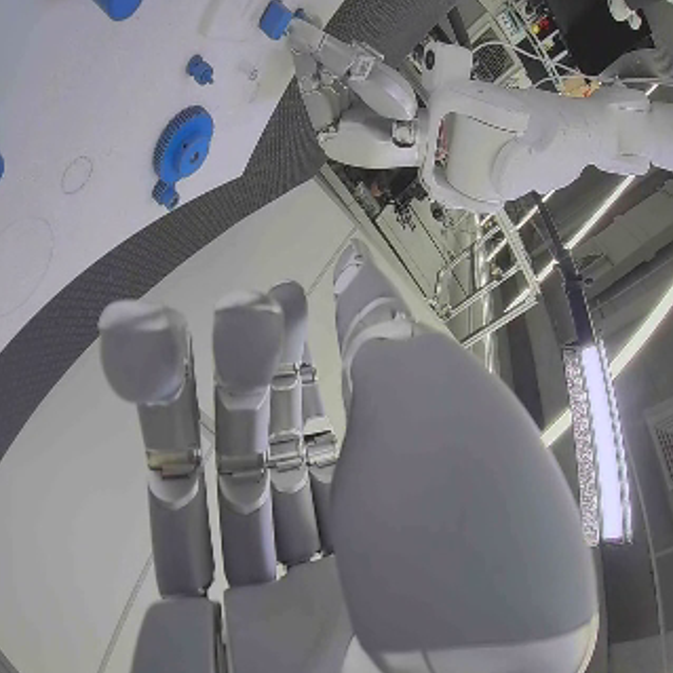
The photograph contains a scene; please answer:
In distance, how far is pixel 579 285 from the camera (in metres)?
0.532

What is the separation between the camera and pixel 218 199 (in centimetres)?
40.1

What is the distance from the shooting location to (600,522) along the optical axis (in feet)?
1.106

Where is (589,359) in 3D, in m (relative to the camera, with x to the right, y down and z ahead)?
(0.557, 0.023, 0.471)

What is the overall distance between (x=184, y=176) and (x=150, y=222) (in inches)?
2.71

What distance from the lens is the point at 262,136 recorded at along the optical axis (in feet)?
1.196

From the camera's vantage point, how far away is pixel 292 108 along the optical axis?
36.9cm

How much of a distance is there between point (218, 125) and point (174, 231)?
142 millimetres

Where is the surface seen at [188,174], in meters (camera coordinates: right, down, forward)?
(-0.140, -0.124, 0.238)

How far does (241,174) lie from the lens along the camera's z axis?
1.319ft

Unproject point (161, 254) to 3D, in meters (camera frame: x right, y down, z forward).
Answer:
(-0.241, -0.095, 0.353)

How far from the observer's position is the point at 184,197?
30.3 cm

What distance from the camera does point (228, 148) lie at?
1.013ft

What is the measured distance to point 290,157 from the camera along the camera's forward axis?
53.1 centimetres
